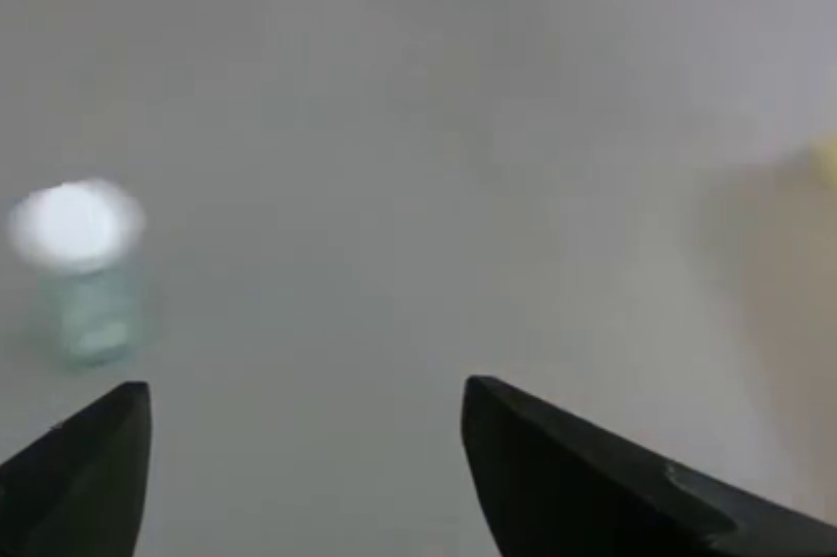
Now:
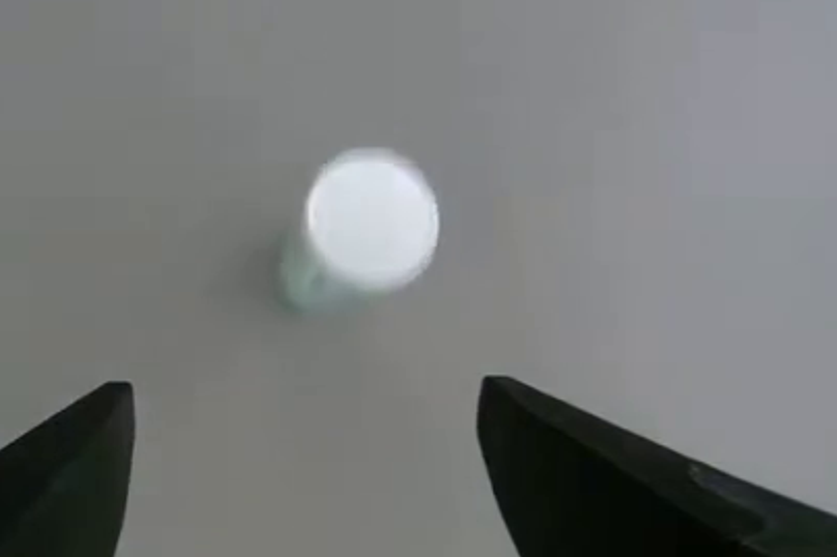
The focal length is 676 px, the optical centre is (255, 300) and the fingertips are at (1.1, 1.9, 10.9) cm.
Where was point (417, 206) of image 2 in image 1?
[118, 201]
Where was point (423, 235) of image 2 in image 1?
[130, 220]
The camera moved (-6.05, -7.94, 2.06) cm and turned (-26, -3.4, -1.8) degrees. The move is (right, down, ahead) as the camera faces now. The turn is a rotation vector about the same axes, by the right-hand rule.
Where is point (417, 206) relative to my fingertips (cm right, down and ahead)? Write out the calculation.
In image 1: (118, 201)
Lens distortion: small
Without the rotation = (118, 201) rotated by (26, 3.4, 1.8) degrees = (146, -163)
Parallax in y = -163 − 206 = -369 px
Pixels from centre = -163 − 300 = -463 px
Depth = (focal length × move down − pixels from centre × move ahead) ÷ parallax = (676 × (-7.94) − (-463) × 2.06) ÷ (-369) = (-5367.44 − (-953.78)) ÷ (-369) = -4413.66 ÷ (-369) = 12.0 cm
Right of the camera = (x − centre x) × depth ÷ focal length = (417 − 255) × 12.0 ÷ 676 = 2.9 cm
Down from the camera = (y − centre y) × depth ÷ focal length = (206 − 300) × 12.0 ÷ 676 = -1.7 cm
Offset = (right, down, depth) − fingertips = (2.9, -1.7, 12.0) − (1.1, 1.9, 10.9) = (1.8, -3.6, 1.1) cm
Between the fingers? no
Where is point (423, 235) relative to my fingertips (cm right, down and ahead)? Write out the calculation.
In image 1: (130, 220)
Lens distortion: small
Without the rotation = (130, 220) rotated by (26, 3.4, 1.8) degrees = (161, -136)
Parallax in y = -136 − 235 = -371 px
Pixels from centre = -136 − 300 = -436 px
Depth = (focal length × move down − pixels from centre × move ahead) ÷ parallax = (676 × (-7.94) − (-436) × 2.06) ÷ (-371) = (-5367.44 − (-898.16)) ÷ (-371) = -4469.28 ÷ (-371) = 12.0 cm
Right of the camera = (x − centre x) × depth ÷ focal length = (423 − 255) × 12.0 ÷ 676 = 3.0 cm
Down from the camera = (y − centre y) × depth ÷ focal length = (235 − 300) × 12.0 ÷ 676 = -1.2 cm
Offset = (right, down, depth) − fingertips = (3.0, -1.2, 12.0) − (1.1, 1.9, 10.9) = (1.9, -3.1, 1.1) cm
Between the fingers? no
